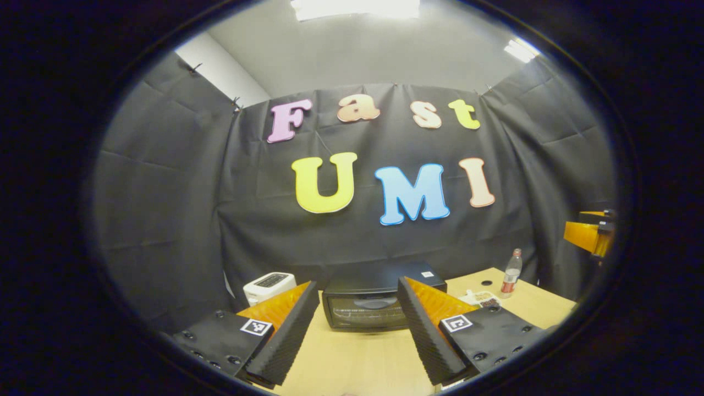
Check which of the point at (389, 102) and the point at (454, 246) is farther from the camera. the point at (389, 102)
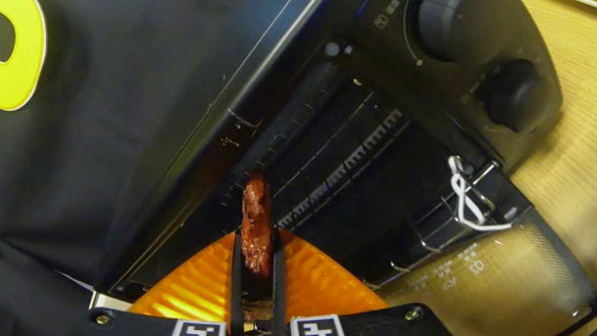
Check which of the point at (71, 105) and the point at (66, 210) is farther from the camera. the point at (66, 210)
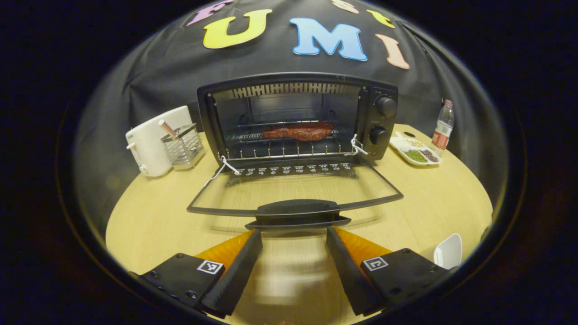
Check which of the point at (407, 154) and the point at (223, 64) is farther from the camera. the point at (223, 64)
